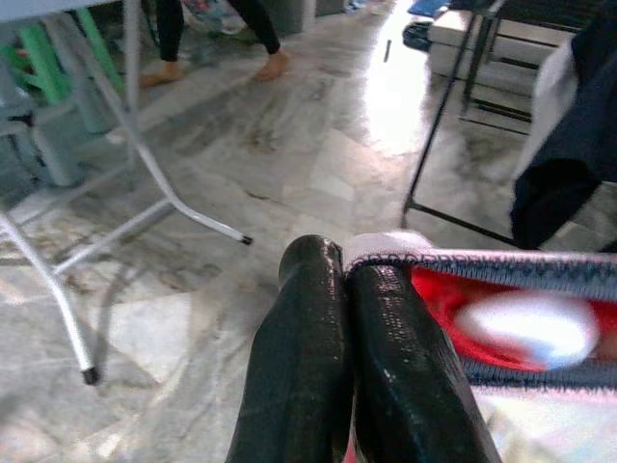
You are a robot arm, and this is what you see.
Camera-to-point at [145, 315] range?

91.2 centimetres

Estimate the distance from the camera to the point at [532, 373].

9.4 centimetres

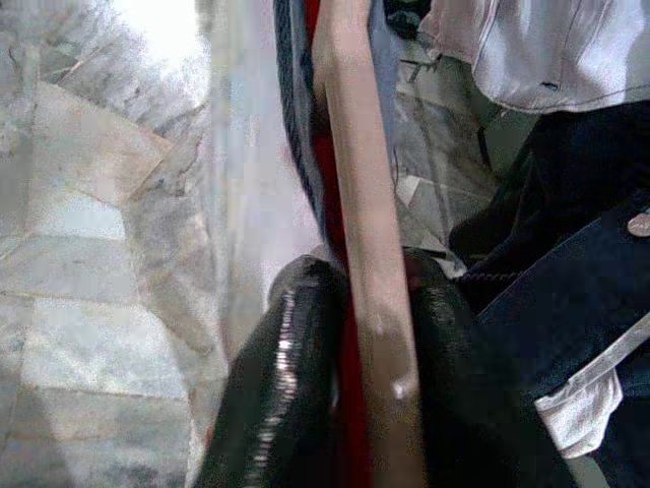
Camera-to-point at [416, 403] range?

6.2 centimetres

Estimate the distance from the camera to the point at [161, 131].

95.5 centimetres

